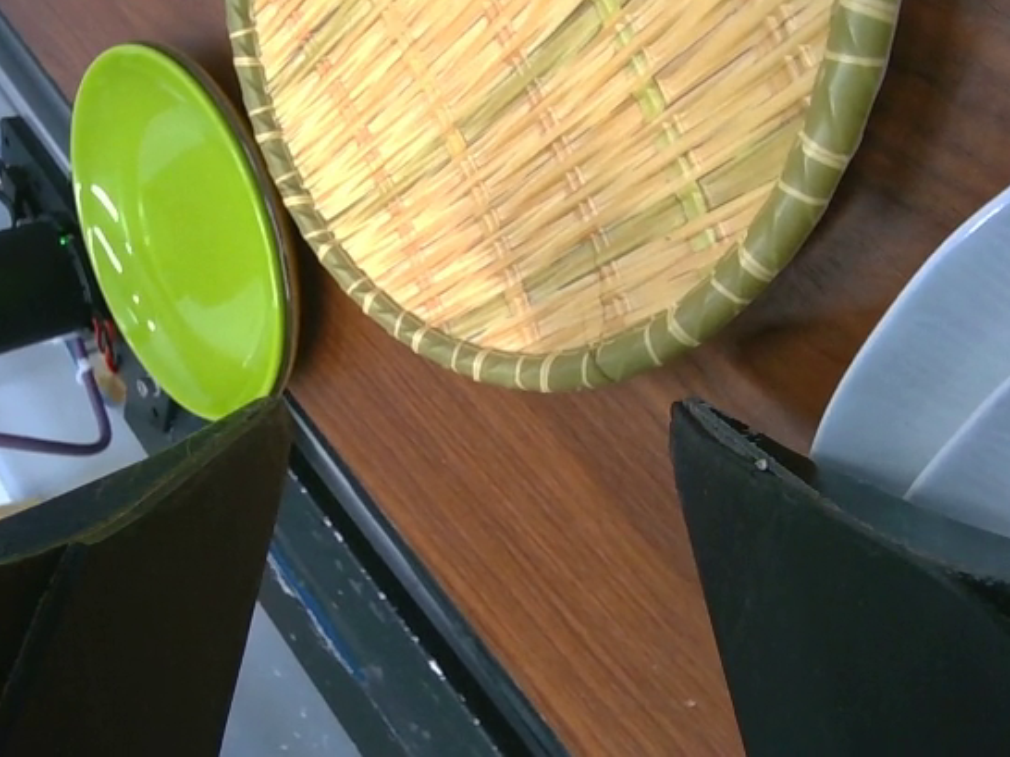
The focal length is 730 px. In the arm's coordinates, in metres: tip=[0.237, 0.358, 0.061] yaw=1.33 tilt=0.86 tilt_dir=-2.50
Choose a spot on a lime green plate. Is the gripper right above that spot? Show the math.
Lime green plate: pixel (182, 224)
Where the gripper would land: (557, 369)
Offset right in the picture ~ -0.204 m
Offset up in the picture ~ -0.002 m
Picture right, in the arm's axes = (cos(yaw), sin(yaw)) = (cos(1.33), sin(1.33)) = (0.238, 0.971)
Picture up, in the arm's axes = (-sin(yaw), cos(yaw)) = (-0.971, 0.238)
Move = offset right * picture right + offset up * picture up = -0.204 * (0.238, 0.971) + (-0.002) * (-0.971, 0.238) = (-0.047, -0.199) m
Target = tip + move = (0.237, 0.358) + (-0.047, -0.199) = (0.190, 0.159) m
Distance to move = sqrt((-0.047)**2 + (-0.199)**2) = 0.204 m
Lined up (within 0.02 m)? 0.204 >= 0.02, so no
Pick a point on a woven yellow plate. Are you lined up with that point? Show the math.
Woven yellow plate: pixel (561, 104)
Where the gripper would land: (557, 369)
Offset right in the picture ~ -0.009 m
Offset up in the picture ~ 0.058 m
Picture right, in the arm's axes = (cos(yaw), sin(yaw)) = (cos(1.33), sin(1.33)) = (0.238, 0.971)
Picture up, in the arm's axes = (-sin(yaw), cos(yaw)) = (-0.971, 0.238)
Move = offset right * picture right + offset up * picture up = -0.009 * (0.238, 0.971) + 0.058 * (-0.971, 0.238) = (-0.058, 0.005) m
Target = tip + move = (0.237, 0.358) + (-0.058, 0.005) = (0.179, 0.363) m
Distance to move = sqrt((-0.058)**2 + 0.005**2) = 0.058 m
Lined up (within 0.02 m)? 0.058 >= 0.02, so no
